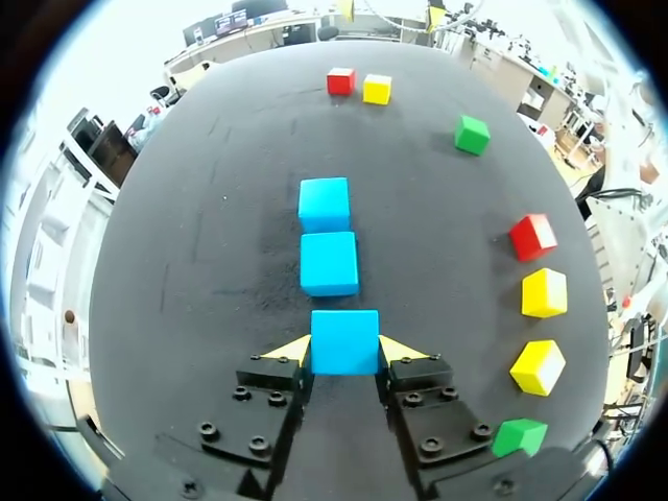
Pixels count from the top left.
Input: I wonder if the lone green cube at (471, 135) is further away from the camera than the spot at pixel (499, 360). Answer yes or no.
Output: Yes.
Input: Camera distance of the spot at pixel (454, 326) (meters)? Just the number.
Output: 0.129
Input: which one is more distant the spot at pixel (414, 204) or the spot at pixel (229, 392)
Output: spot at pixel (414, 204)
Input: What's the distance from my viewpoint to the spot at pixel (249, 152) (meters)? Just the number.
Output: 0.193
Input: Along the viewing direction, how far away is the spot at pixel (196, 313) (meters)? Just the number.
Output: 0.134
